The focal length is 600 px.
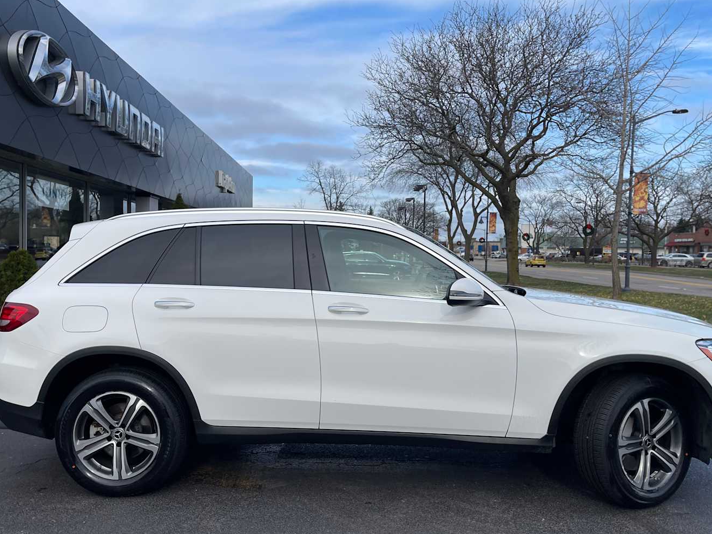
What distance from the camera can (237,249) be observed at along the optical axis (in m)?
3.98

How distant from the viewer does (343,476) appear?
4.24m

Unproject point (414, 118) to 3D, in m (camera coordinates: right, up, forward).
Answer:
(1.95, 4.93, 20.20)

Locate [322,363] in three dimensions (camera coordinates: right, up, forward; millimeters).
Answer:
(-207, -592, 3701)

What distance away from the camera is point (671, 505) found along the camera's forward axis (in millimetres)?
3835

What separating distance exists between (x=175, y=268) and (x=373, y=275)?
1.29 metres

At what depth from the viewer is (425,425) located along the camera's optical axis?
368cm

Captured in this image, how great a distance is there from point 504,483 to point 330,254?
2.00 m

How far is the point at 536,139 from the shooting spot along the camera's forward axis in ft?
67.4

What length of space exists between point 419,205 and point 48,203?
192 ft

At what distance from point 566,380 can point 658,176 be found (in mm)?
14001

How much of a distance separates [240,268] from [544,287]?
22.9 m

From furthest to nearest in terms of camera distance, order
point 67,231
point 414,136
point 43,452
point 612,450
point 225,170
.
point 225,170 → point 414,136 → point 67,231 → point 43,452 → point 612,450

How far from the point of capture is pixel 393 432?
3.71 metres

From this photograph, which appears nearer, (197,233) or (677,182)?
(197,233)

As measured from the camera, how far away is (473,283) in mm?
3609

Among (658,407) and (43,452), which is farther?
(43,452)

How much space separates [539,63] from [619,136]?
3.30 metres

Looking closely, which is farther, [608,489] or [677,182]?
[677,182]

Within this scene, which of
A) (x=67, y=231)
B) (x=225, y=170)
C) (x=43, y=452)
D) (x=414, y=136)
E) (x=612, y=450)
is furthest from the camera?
(x=225, y=170)

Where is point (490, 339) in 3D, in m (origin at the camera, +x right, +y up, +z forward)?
(0.82, -0.44, 3.67)

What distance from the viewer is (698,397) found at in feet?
12.3

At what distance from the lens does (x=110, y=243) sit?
158 inches
